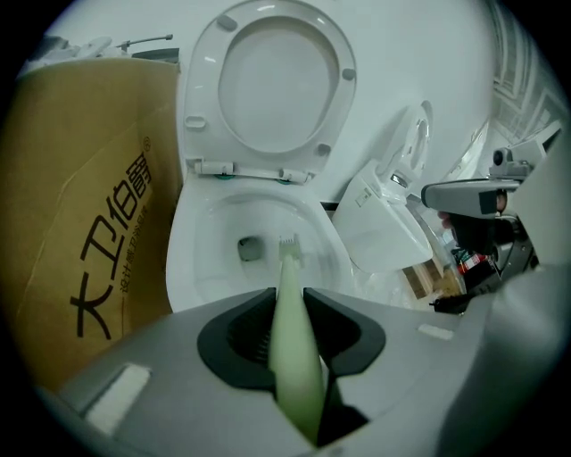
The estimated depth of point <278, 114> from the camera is twenty-four centimetres.
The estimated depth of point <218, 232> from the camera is thirty-two centimetres.
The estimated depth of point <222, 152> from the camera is twenty-five centimetres.
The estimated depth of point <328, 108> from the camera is twenty-four centimetres.
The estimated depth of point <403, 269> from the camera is ninety centimetres.
